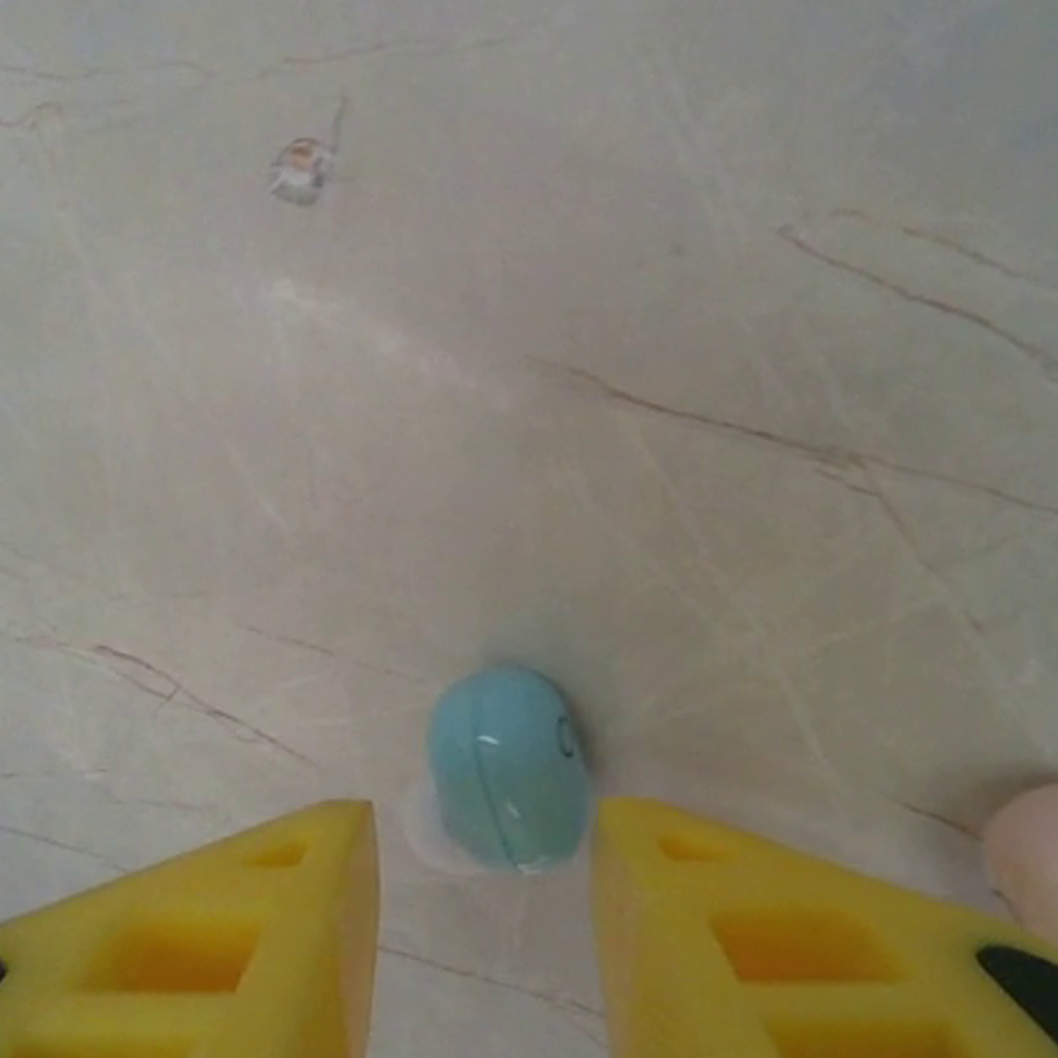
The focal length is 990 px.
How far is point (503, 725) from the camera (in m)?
0.098
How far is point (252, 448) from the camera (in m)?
0.108
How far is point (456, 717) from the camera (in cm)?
10.1
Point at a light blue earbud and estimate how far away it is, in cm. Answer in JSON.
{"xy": [513, 790], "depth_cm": 9.6}
